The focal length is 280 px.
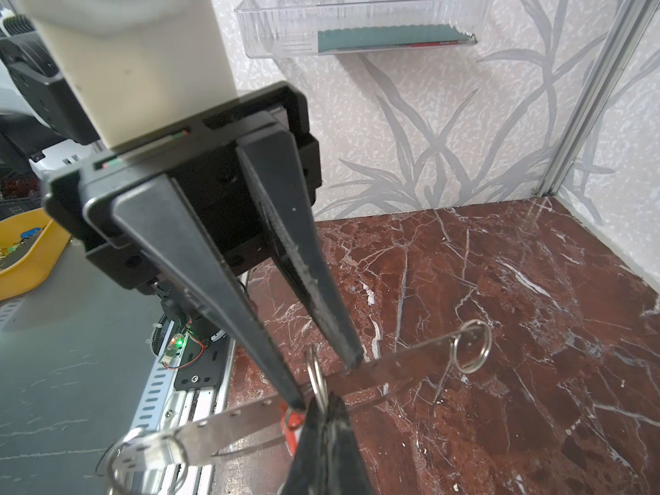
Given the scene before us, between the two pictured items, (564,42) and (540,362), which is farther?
(564,42)

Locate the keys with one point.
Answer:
(237, 422)

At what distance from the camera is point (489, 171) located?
0.69 m

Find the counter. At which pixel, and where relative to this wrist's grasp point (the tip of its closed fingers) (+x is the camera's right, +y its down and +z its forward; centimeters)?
(537,342), offset (31.8, 8.4, 33.8)

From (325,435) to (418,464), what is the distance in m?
0.35

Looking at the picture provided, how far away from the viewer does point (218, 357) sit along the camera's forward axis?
43.8 centimetres

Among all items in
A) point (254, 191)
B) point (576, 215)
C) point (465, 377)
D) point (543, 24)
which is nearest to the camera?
point (254, 191)

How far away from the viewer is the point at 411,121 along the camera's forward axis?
0.60 metres

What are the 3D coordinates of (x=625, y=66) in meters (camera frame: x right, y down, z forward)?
(0.538, -0.310, 0.526)

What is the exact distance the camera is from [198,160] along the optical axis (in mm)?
97

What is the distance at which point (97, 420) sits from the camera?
15.42 inches

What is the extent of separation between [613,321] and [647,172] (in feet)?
0.89

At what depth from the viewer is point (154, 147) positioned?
0.327 ft

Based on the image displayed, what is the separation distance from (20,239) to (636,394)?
123.2 centimetres

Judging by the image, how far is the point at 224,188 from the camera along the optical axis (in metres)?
0.11

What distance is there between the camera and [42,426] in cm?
39.1

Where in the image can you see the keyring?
(291, 425)

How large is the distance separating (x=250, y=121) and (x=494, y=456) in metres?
0.43

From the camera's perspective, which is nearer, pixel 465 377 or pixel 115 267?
pixel 115 267

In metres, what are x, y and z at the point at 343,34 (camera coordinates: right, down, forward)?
(0.020, -0.315, 0.443)
